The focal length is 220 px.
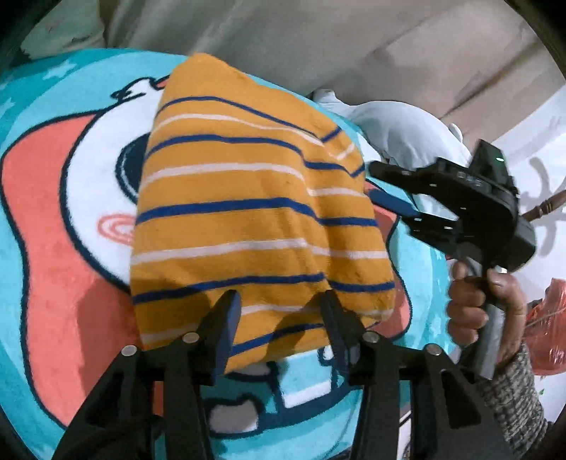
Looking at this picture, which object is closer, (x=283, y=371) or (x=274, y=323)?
(x=274, y=323)

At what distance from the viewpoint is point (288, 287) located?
127mm

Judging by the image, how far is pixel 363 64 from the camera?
279 millimetres

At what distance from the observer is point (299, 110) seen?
0.584 ft

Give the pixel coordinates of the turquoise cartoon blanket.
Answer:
(53, 197)

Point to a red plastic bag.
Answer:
(548, 325)

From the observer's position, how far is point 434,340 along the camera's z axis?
288 millimetres

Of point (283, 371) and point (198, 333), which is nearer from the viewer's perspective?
point (198, 333)

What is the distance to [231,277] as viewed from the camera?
0.118 m

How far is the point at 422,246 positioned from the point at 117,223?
0.446m

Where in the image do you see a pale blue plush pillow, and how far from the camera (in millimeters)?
(399,130), 323 millimeters

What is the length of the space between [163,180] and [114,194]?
53mm

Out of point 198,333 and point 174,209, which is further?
point 174,209

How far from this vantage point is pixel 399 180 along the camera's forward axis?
7.11 inches

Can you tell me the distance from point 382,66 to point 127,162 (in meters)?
0.428

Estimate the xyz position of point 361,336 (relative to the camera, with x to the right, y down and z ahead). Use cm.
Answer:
(3.1, 3.8, 7.5)

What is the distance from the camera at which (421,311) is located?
0.285 m

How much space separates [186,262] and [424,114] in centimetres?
48.8

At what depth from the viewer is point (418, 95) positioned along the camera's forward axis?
0.327 metres

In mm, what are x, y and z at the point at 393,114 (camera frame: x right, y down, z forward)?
(211, -235, 327)
